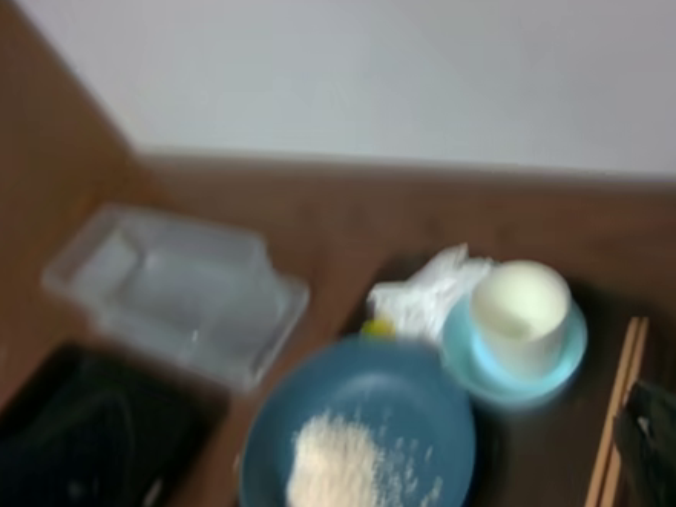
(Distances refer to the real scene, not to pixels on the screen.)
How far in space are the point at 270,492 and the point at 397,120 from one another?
45.5cm

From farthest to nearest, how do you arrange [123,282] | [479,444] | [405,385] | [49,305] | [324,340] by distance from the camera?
[49,305], [123,282], [324,340], [405,385], [479,444]

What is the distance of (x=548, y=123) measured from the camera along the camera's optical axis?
539mm

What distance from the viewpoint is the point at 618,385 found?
396 mm

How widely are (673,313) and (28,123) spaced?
1.01 metres

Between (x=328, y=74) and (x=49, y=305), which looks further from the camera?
(x=49, y=305)

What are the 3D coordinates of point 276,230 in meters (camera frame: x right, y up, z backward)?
(-0.086, 0.033, -0.712)

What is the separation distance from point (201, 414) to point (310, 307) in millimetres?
165

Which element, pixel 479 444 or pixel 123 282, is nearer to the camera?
pixel 479 444

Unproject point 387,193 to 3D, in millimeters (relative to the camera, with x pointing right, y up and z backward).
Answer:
(68, 81, -674)

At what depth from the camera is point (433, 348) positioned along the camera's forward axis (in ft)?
1.52

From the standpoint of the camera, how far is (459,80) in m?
0.55

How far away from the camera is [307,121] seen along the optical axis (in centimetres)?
73.5

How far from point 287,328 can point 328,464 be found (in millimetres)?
174

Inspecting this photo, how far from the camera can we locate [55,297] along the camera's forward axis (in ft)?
2.66

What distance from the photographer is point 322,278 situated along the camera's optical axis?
0.61 meters

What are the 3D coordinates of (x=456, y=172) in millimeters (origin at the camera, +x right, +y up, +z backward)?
(157, 107, -649)

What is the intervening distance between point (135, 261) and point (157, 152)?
0.37 meters

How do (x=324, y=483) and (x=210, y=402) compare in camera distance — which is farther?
(x=210, y=402)

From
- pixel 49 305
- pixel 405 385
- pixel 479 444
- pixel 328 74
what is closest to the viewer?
pixel 479 444

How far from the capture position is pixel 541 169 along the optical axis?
589 mm

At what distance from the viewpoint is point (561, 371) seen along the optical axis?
38.7 centimetres

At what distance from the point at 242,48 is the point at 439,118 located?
0.29 m
